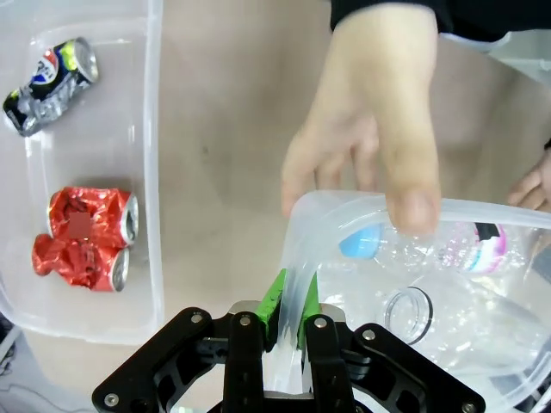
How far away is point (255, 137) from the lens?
313 millimetres

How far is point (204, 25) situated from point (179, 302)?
0.32 meters

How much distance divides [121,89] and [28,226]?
0.708 ft

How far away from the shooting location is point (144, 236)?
0.33 m

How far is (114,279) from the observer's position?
11.96 inches

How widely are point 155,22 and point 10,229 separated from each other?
31.8 cm

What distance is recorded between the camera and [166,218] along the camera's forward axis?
331 millimetres

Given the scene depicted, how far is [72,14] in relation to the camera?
0.781ft

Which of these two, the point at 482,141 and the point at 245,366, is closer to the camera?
the point at 245,366

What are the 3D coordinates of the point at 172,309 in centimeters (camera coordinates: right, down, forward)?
(-13.1, 12.6, 37.1)

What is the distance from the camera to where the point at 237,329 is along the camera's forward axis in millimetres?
100

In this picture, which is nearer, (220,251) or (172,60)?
(172,60)

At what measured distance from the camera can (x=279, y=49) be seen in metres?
0.29

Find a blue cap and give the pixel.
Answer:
(360, 242)

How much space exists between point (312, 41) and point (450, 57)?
175 millimetres

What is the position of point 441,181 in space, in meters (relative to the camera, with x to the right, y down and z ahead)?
(0.209, -0.038, 0.355)

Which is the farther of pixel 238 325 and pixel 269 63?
pixel 269 63

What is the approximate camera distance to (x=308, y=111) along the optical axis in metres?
0.31
